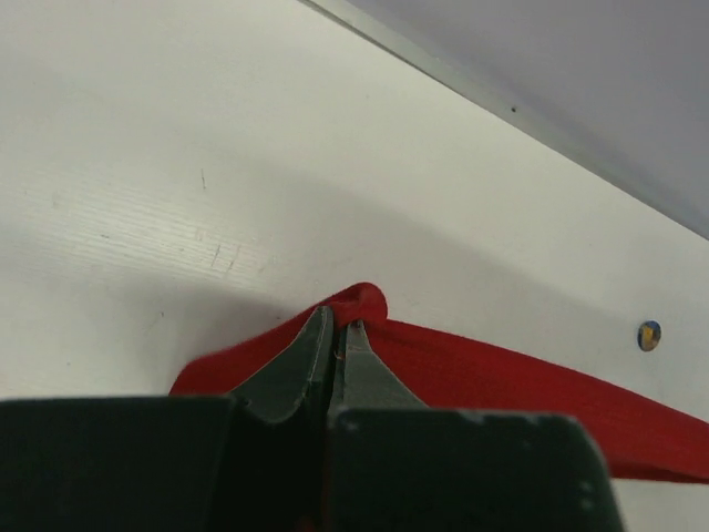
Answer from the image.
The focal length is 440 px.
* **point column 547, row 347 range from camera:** 52.4 cm
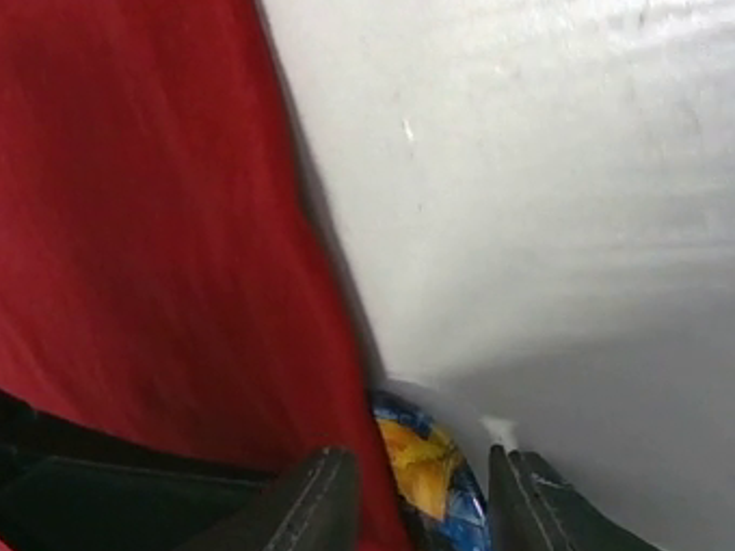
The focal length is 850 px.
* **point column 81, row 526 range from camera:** 20.0 cm
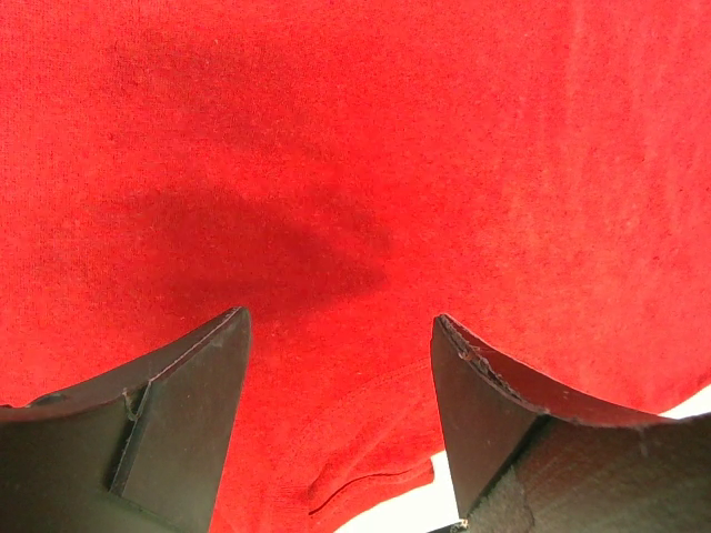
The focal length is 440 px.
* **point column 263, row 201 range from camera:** 15.2 cm
